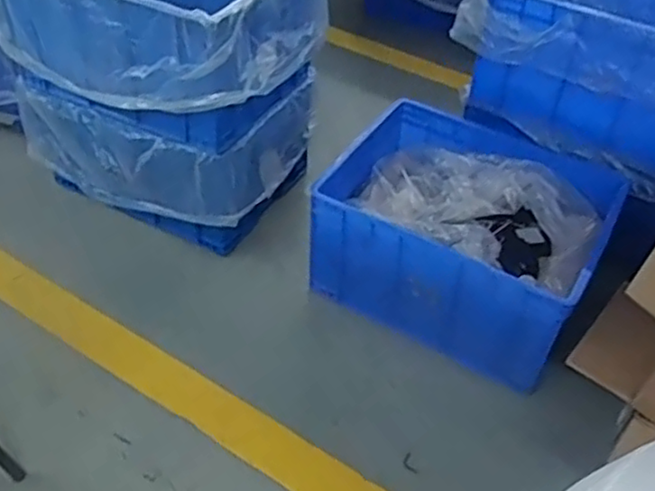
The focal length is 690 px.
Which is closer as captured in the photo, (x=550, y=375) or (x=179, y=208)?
(x=550, y=375)

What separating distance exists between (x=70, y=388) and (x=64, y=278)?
1.131 feet

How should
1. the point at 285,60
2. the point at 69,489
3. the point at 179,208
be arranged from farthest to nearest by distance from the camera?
1. the point at 179,208
2. the point at 285,60
3. the point at 69,489

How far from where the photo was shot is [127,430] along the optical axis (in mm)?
1218

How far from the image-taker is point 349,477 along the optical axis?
119.8cm

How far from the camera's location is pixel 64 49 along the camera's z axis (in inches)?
50.34

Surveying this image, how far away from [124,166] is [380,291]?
1.850 feet

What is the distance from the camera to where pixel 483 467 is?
1.295 metres

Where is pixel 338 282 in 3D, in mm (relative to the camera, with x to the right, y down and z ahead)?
(22, 71, 1355)

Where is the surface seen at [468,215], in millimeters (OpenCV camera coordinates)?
(269, -57, 1319)

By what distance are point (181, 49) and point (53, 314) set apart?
0.593 metres

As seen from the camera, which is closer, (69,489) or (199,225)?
(69,489)

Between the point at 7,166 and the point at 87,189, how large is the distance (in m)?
0.215

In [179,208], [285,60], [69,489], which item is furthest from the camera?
[179,208]

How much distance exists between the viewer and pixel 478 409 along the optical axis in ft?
4.198

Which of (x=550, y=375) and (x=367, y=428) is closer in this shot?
(x=550, y=375)

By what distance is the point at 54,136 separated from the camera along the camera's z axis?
4.766ft

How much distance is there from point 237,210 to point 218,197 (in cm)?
5.1

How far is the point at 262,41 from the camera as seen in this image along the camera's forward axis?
1.235 metres

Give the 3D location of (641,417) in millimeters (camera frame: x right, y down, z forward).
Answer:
(503, 276, 1113)

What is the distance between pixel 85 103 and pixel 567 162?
3.062 ft

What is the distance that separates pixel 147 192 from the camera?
1.448m

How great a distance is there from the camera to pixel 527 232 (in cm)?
130.3
